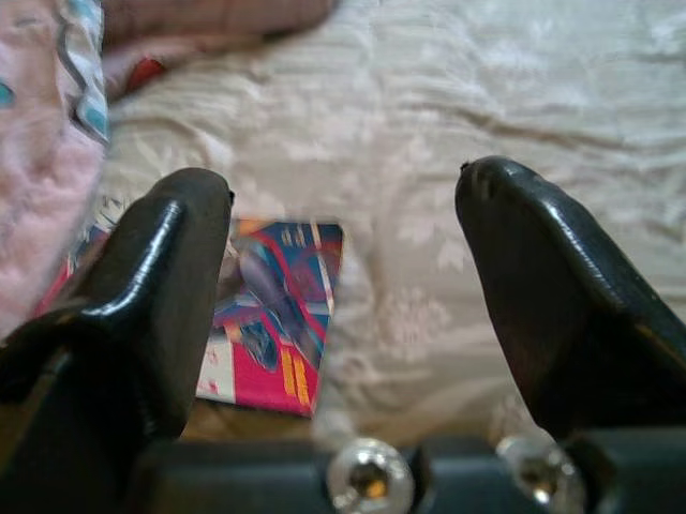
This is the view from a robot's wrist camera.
Q1. i need the depth for the surface at (488, 396)
[cm] Round it. Reply in plain English.
A1. The range from the camera to the surface at (488, 396) is 29 cm.

Q2. Give me the range from the camera to the comic book at (273, 320). [cm] Round it. Reply in plain English.
A2. The comic book at (273, 320) has a depth from the camera of 30 cm.

Q3. Camera-to-surface at (405, 381) range, in cm? Round it. Reply in plain English.
A3. The range from the camera to the surface at (405, 381) is 29 cm.

Q4. Judging from the image, how far is the surface at (655, 134) from the comic book at (273, 320), in cm? Round it. Reply in plain English.
A4. Between the surface at (655, 134) and the comic book at (273, 320), the distance is 48 cm.

Q5. Find the distance between the surface at (238, 260) and the surface at (565, 203). [cm] Round it. Reply in plain English.
A5. Between the surface at (238, 260) and the surface at (565, 203), the distance is 29 cm.

Q6. Find which of the surface at (431, 163) and the surface at (565, 203) lies farther from the camera. Reply in plain English.
A6. Given the surface at (431, 163) and the surface at (565, 203), the farther one from the lens is the surface at (431, 163).

